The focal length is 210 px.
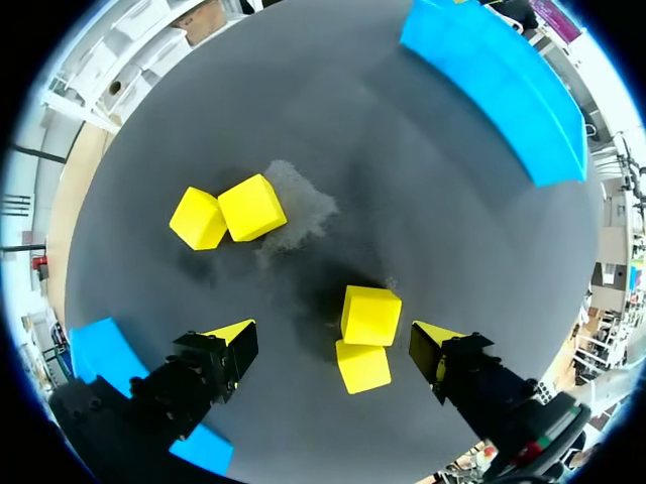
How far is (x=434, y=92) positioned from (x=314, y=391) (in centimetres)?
28.8

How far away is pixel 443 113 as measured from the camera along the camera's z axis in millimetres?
145

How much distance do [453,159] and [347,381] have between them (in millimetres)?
185

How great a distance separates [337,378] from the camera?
0.15 metres

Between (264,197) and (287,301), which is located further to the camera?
(287,301)

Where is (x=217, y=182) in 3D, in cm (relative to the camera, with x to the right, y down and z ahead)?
(-8.8, -4.9, 13.9)

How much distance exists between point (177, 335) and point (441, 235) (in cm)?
23.8

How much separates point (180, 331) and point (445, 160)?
26.7 centimetres

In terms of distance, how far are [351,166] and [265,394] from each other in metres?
0.20

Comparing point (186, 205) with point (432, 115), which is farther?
point (432, 115)

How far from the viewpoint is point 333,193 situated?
143 mm

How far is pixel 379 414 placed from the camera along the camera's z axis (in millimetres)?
149

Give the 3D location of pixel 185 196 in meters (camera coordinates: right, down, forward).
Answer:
(-0.094, -0.032, 0.109)

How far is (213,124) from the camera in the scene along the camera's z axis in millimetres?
137

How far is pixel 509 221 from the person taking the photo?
0.15 metres

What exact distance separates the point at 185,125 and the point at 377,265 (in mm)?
207

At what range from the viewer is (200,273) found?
0.461 ft

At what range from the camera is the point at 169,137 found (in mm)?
135

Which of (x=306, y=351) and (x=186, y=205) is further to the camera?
(x=306, y=351)

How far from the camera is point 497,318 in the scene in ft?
0.50

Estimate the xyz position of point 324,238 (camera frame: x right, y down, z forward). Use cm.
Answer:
(-0.6, -0.5, 14.3)
